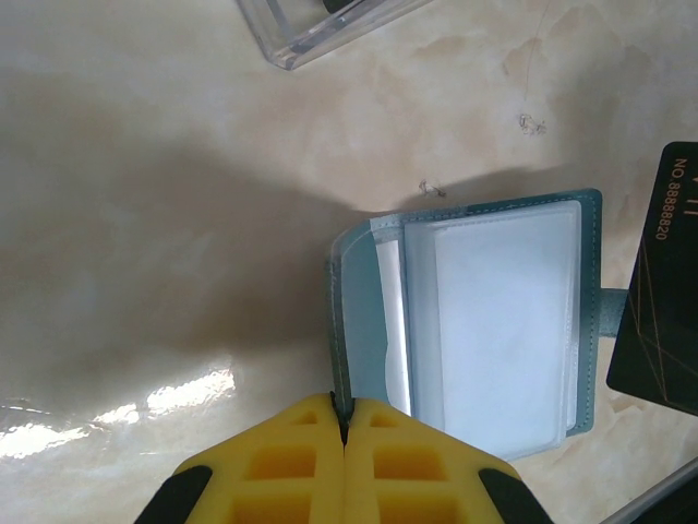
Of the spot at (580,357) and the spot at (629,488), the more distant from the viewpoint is the spot at (629,488).
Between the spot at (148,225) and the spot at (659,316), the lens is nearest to the spot at (148,225).
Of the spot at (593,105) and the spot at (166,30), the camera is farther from the spot at (593,105).
